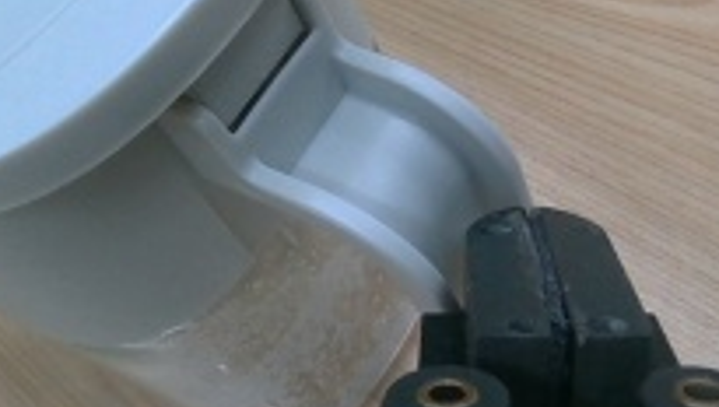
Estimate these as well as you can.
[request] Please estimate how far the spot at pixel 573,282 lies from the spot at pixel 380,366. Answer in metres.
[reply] 0.090 m
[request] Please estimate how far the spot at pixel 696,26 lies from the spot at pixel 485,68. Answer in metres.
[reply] 0.058 m
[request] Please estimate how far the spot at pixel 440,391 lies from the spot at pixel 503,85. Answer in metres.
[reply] 0.145 m
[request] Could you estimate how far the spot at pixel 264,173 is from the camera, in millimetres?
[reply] 101 mm
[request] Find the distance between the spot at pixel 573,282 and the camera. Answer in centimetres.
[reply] 8.5 cm
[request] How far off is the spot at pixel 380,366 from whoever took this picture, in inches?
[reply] 6.6 in
